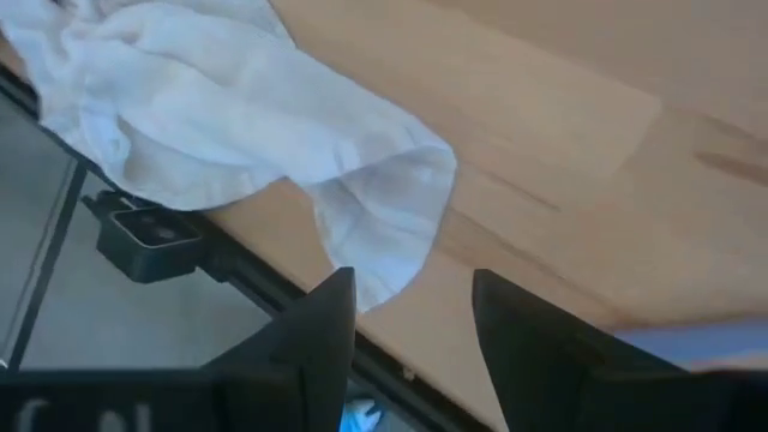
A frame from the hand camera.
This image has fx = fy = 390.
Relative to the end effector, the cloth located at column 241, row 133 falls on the left.
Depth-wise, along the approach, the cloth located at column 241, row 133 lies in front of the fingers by 11 cm.
